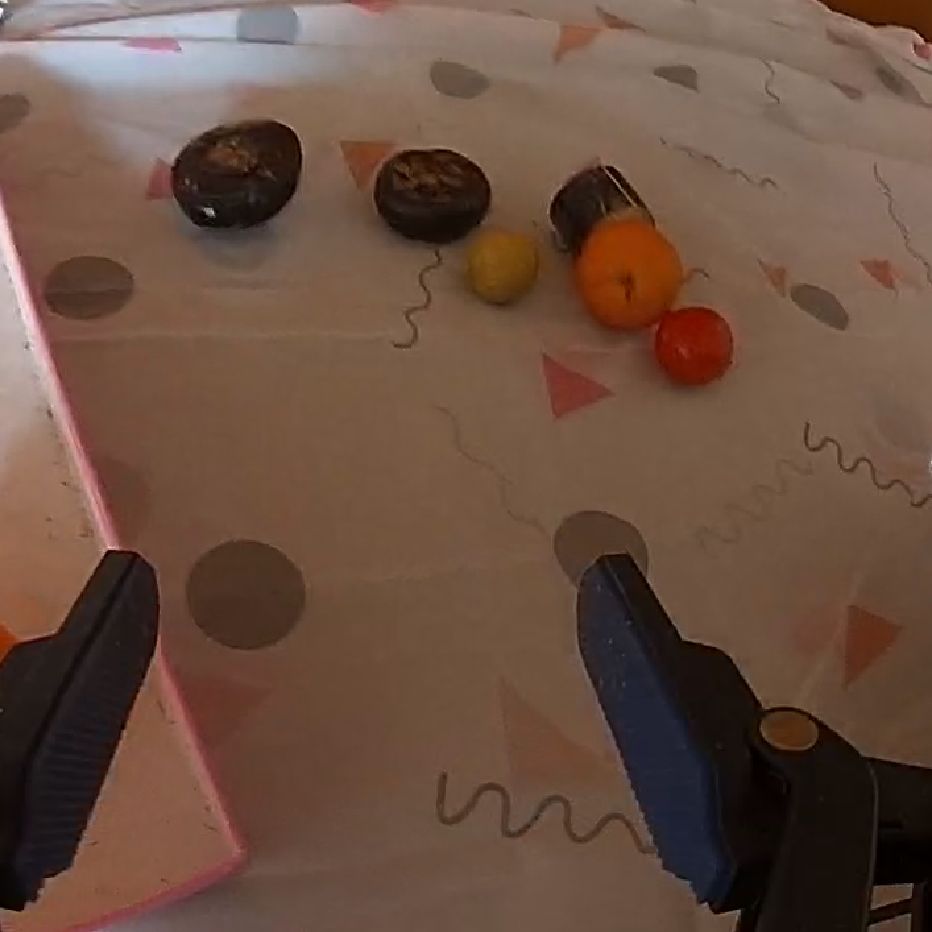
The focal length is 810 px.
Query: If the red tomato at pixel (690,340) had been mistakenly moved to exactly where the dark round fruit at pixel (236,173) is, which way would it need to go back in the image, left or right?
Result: Right
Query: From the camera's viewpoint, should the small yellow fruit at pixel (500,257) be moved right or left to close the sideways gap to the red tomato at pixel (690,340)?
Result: Right
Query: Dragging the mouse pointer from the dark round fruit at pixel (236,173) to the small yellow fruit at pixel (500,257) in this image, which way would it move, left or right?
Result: Right
